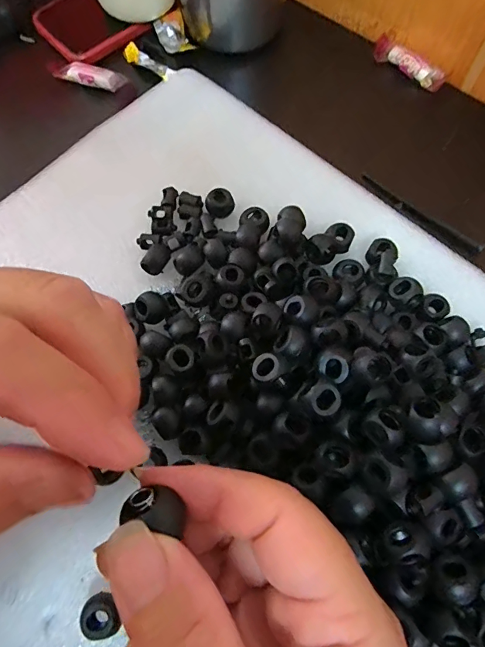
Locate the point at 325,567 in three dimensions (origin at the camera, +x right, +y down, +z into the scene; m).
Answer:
(0.021, 0.062, 0.110)

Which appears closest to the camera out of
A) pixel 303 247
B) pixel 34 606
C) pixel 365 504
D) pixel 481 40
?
pixel 365 504

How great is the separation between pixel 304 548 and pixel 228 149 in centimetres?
25.7

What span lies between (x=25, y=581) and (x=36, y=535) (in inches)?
0.77

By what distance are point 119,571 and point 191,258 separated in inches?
6.79

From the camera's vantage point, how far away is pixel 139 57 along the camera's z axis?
1.072ft

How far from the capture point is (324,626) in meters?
0.105

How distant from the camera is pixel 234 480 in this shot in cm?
12.0

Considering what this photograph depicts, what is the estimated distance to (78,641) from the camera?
0.193 metres

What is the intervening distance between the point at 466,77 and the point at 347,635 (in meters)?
0.353

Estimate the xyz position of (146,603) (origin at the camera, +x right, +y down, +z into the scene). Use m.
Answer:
(-0.023, 0.066, 0.102)

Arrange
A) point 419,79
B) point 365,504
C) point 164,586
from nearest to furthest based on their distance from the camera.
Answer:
point 164,586
point 365,504
point 419,79

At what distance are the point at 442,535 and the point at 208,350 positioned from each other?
12.6 cm

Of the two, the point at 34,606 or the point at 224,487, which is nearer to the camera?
the point at 224,487

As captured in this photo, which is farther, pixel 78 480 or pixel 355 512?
pixel 355 512

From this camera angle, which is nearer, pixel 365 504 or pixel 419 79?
pixel 365 504

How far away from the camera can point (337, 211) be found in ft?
0.874

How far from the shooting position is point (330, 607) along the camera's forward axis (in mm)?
106

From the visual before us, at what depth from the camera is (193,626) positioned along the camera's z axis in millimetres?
99

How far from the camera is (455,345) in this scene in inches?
8.56

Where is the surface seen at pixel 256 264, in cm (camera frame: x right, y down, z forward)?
(0.8, -3.4, 24.4)

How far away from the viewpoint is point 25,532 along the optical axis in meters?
0.207
